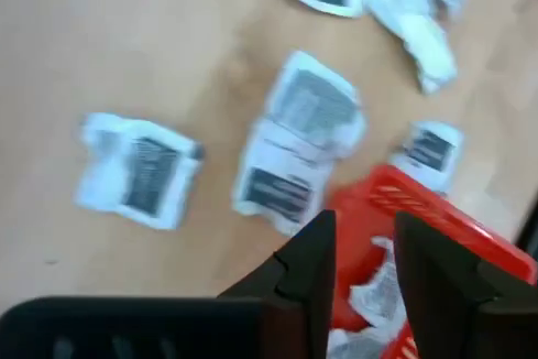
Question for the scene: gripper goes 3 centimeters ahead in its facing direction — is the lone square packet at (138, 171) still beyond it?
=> yes
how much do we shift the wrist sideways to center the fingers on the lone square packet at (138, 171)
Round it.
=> left by 10 centimeters
